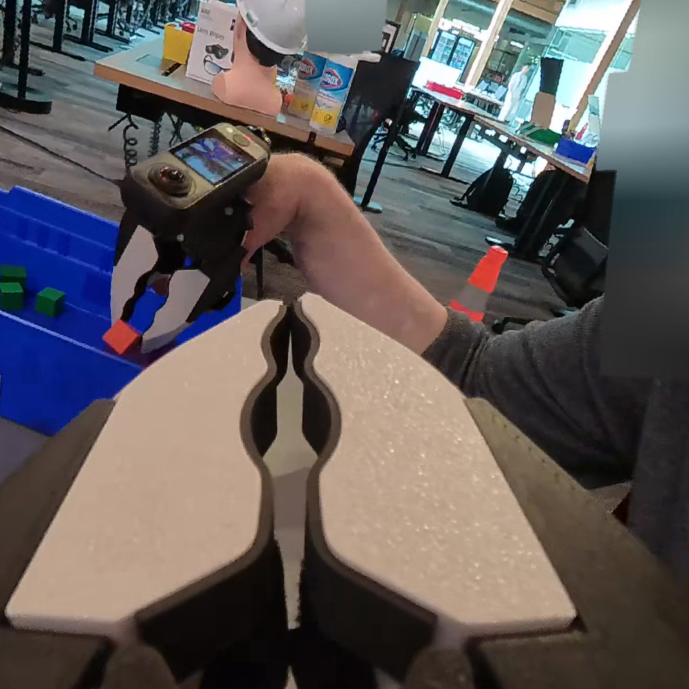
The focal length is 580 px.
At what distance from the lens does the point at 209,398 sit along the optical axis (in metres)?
0.093

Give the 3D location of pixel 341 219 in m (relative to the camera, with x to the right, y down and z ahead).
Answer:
(-0.004, -0.096, 0.454)

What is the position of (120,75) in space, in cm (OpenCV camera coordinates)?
(-60.6, -72.3, 153.2)

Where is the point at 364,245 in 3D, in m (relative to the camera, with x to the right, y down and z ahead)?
(0.014, -0.079, 0.469)

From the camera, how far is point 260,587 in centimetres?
7.3

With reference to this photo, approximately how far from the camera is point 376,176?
3747 mm

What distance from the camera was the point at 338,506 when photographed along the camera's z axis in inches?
3.00

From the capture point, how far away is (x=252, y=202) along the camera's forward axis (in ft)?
1.373

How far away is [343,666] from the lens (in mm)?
335

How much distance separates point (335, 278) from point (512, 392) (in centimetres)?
16.7

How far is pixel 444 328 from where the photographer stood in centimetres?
52.0

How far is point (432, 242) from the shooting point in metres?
4.192

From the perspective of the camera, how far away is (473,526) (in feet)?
0.246
